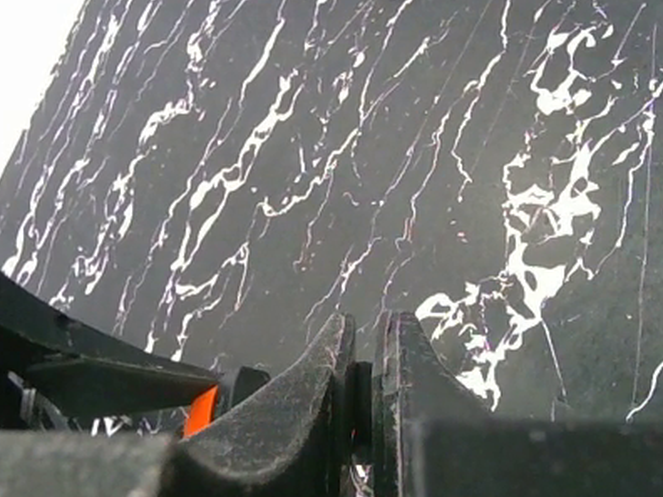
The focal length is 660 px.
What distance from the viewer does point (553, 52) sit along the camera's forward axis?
0.287 meters

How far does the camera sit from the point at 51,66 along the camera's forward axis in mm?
710

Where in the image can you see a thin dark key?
(362, 404)

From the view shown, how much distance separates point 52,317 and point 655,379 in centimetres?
22.7

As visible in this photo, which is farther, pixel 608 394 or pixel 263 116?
pixel 263 116

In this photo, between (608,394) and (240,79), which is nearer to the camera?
(608,394)

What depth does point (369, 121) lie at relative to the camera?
35.9 cm

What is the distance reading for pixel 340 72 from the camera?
0.386 metres

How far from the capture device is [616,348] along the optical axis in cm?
23.3

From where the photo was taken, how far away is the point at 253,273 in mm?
391

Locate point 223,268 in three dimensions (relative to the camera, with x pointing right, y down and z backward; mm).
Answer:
(-65, 12, -412)

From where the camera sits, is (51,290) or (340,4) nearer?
(340,4)

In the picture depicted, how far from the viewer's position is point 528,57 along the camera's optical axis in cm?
29.6

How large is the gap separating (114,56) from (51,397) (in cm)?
40.5

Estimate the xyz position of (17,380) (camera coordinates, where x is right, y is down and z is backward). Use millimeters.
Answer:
(-129, 55, -287)

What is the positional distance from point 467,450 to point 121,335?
464mm

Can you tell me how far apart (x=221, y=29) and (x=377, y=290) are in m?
0.269

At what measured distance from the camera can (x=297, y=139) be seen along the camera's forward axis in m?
0.397
